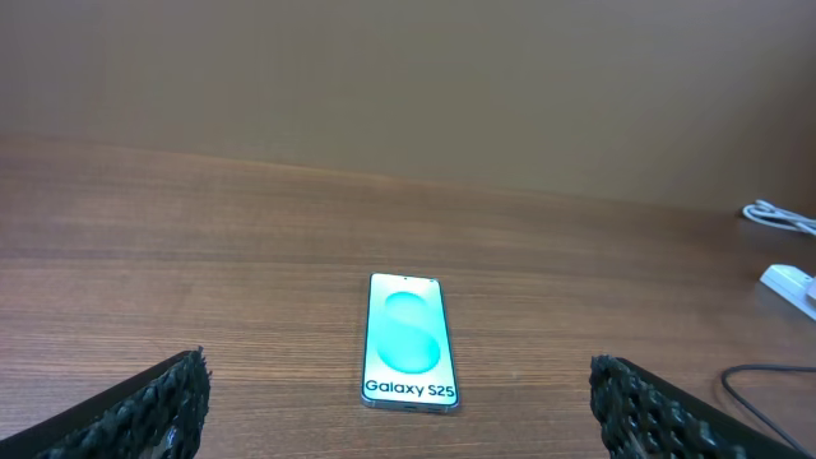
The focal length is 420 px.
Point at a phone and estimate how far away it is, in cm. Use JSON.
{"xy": [409, 375], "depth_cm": 30.7}
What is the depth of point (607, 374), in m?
0.095
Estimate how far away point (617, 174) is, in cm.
68.2
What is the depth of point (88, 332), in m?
0.291
